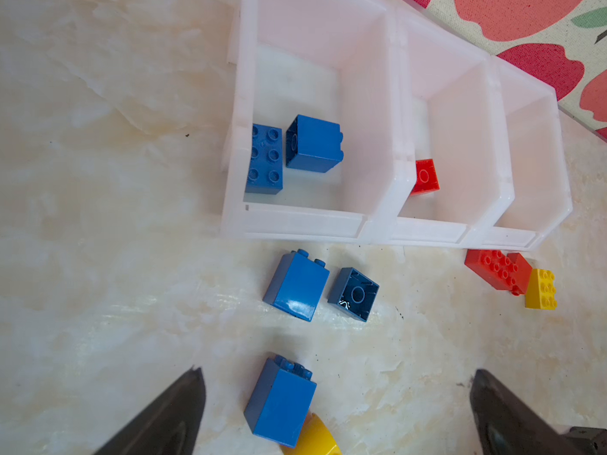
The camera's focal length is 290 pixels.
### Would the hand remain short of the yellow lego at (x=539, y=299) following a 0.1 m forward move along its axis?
Yep.

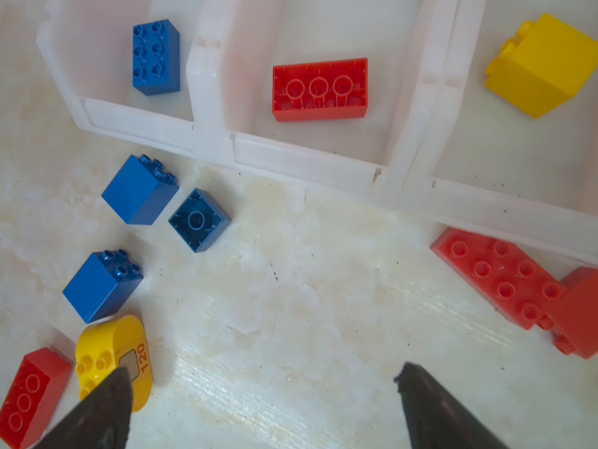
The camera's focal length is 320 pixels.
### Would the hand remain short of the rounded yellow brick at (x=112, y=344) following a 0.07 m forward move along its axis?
Yep.

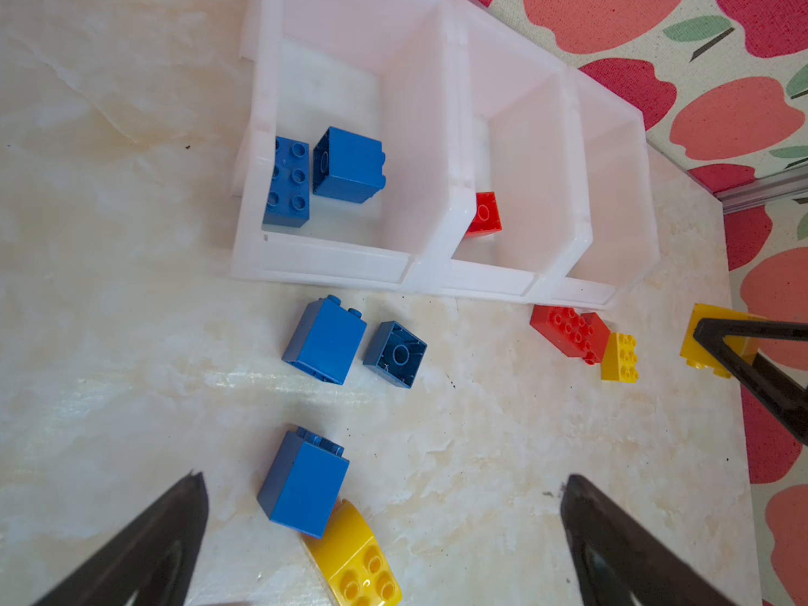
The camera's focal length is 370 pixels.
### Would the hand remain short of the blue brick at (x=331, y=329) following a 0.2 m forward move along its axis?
Nope.

